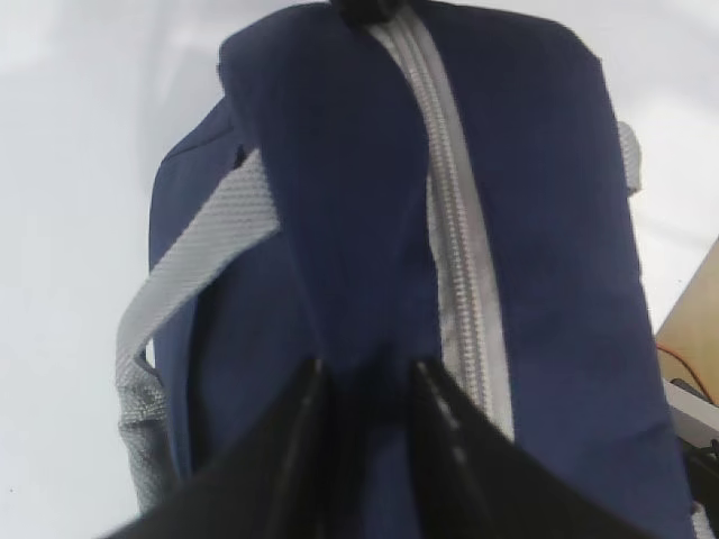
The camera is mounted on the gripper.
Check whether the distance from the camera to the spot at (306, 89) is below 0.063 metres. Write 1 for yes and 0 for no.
0
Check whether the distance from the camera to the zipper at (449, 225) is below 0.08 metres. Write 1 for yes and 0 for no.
0
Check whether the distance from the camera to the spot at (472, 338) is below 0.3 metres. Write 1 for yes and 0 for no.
1
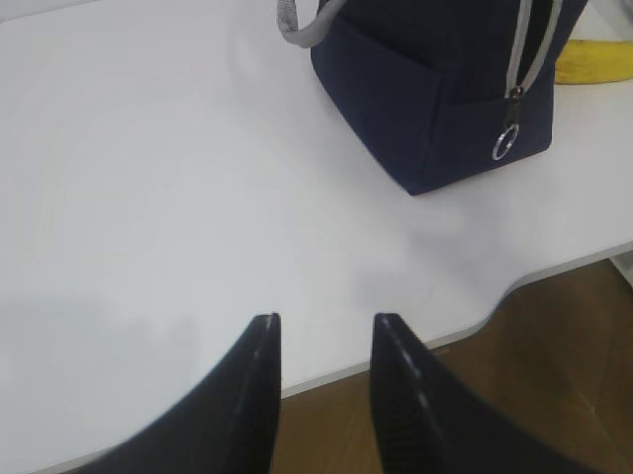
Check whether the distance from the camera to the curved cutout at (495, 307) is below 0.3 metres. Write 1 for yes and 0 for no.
0
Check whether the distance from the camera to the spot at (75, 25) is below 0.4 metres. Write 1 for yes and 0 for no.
0
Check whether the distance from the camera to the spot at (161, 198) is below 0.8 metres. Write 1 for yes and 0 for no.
1
